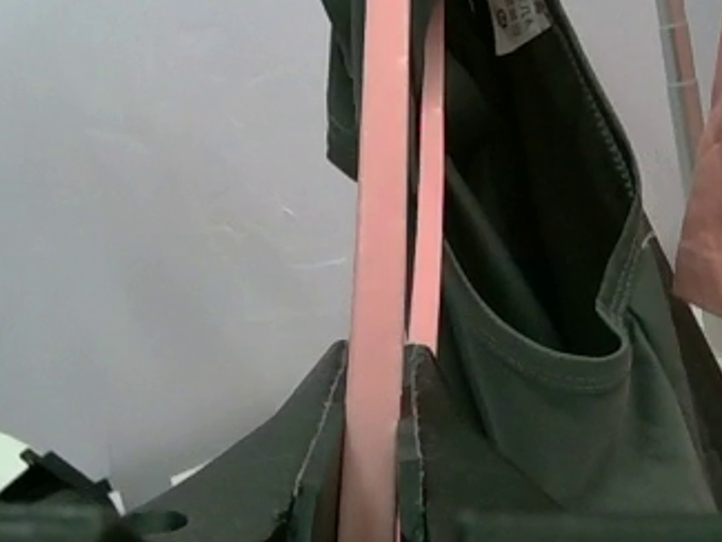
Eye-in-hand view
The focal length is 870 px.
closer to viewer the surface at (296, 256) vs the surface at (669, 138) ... the surface at (296, 256)
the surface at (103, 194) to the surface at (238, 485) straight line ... 30.4 in
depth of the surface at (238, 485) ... 3.5 in
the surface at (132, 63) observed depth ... 31.9 in
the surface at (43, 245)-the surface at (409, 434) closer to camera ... the surface at (409, 434)
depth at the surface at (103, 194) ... 32.3 in
